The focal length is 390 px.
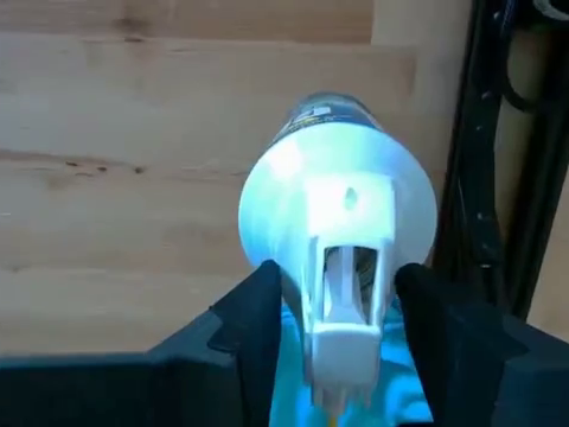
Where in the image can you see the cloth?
[287,382]

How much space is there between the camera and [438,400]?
0.064 m

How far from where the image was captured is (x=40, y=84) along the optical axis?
26.9 centimetres

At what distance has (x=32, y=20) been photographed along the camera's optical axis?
25.5 cm

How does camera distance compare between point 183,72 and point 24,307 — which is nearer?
point 183,72

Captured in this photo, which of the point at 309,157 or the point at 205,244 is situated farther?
the point at 205,244

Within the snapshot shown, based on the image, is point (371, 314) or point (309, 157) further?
point (309, 157)

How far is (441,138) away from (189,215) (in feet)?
0.627

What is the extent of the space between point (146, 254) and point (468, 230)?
0.798ft

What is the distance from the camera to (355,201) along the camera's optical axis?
0.277 ft

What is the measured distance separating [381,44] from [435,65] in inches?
1.50

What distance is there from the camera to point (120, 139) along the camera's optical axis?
0.278 m

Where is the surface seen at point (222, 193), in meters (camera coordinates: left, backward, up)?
(0.045, -0.286, 0.014)

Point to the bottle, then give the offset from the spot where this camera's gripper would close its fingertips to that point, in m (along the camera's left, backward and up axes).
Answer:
[336,214], offset (0.008, 0.024, 0.019)

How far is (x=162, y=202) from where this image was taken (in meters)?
0.293

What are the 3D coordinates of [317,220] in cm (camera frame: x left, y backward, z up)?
(-0.7, -8.4, -0.1)

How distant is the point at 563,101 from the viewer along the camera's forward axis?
0.218 meters

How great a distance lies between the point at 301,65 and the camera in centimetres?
24.8

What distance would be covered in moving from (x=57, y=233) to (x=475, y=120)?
31.6 centimetres
